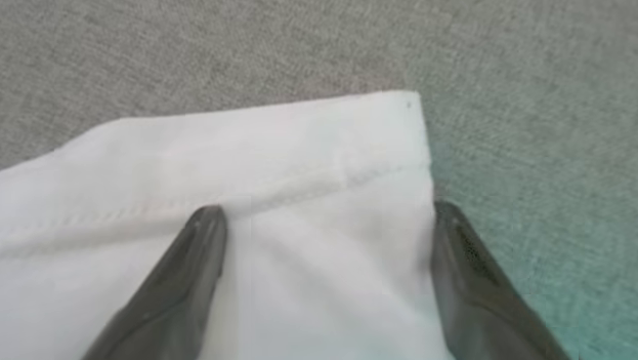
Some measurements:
- dist the spot at pixel (187,26) to the spot at pixel (421,9) (cm): 5
- depth of the spot at pixel (181,276) (cm): 9
- the spot at pixel (187,26) vs the spot at pixel (612,325) farther: spot at pixel (187,26)
- nearer to lens (the spot at pixel (562,267) / the spot at pixel (421,9)): spot at pixel (562,267)
- d(the spot at pixel (562,267), the spot at pixel (159,10)) (cm): 10
- est. distance the spot at pixel (181,276) to the spot at pixel (108,2) (cm): 7
